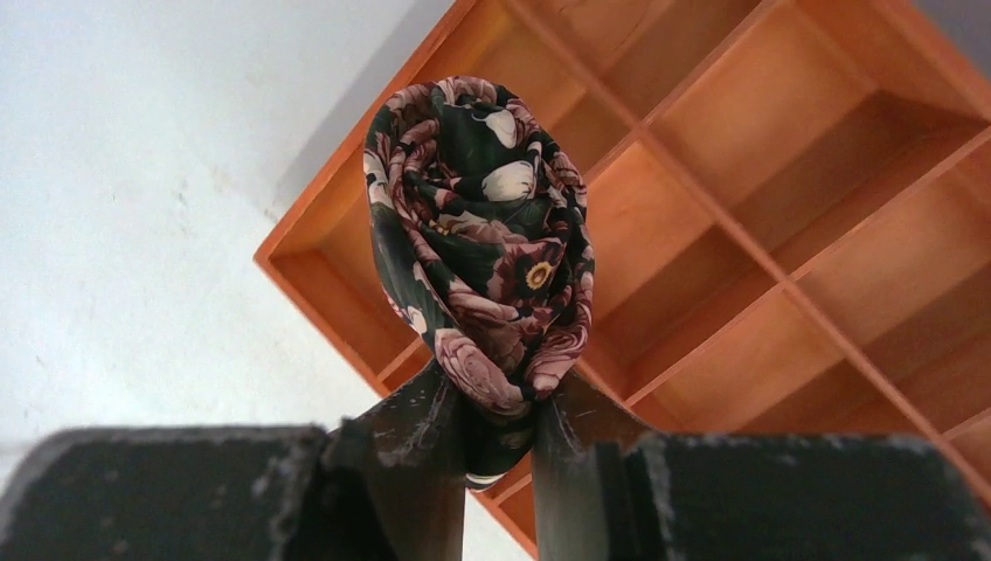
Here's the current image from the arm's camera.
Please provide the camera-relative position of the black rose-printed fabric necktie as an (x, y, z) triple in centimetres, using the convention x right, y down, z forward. [-0.6, -2.2, 11.8]
